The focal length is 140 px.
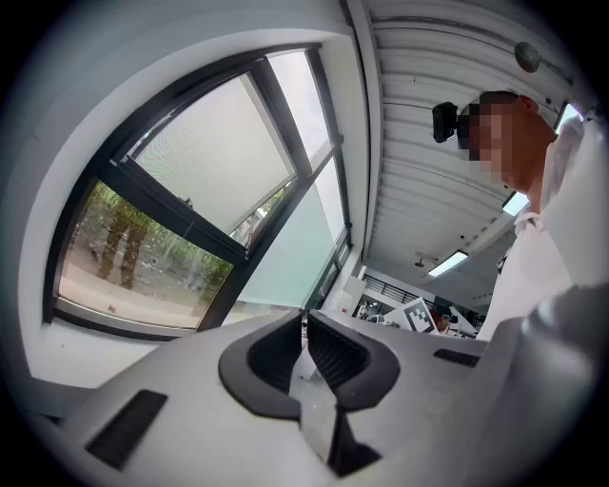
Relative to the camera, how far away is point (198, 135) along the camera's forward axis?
570mm

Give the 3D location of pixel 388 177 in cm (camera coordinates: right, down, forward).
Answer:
(118.8, -89.3, 170.5)

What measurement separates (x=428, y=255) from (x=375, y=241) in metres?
1.263

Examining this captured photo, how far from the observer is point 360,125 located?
110.4 centimetres

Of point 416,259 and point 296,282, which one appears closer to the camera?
point 296,282

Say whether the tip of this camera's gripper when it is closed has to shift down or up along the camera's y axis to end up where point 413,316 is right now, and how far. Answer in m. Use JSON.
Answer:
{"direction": "down", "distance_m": 0.059}

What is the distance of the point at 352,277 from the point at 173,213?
10.838 ft

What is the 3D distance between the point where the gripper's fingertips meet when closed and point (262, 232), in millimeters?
884

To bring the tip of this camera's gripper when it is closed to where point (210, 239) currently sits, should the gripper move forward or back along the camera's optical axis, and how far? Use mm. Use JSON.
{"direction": "forward", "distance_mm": 542}

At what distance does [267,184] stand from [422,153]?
168.0cm

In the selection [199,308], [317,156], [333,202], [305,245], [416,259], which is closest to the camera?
[199,308]

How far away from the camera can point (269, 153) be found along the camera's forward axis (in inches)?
35.69

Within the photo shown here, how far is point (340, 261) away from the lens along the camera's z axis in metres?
3.056

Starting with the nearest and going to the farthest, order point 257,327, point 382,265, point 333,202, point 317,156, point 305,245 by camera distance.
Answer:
1. point 257,327
2. point 317,156
3. point 305,245
4. point 333,202
5. point 382,265

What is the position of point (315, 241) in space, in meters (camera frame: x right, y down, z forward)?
(0.173, -0.013, 1.887)

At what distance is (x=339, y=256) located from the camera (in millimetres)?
2822

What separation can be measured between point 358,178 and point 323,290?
2196mm

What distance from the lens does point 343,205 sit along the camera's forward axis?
2277 millimetres

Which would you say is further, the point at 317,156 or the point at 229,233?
the point at 317,156

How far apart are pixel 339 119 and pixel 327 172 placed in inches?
23.14

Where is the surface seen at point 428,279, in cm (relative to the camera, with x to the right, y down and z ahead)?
(362.3, 106.6, 327.4)

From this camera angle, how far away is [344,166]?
5.480 feet

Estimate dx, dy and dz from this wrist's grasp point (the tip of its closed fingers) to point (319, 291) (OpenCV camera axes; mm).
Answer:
(302, 856, 2432)

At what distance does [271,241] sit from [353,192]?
1576 millimetres

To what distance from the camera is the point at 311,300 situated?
7.756ft

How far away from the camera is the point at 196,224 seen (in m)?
0.565

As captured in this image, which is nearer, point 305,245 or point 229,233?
point 229,233
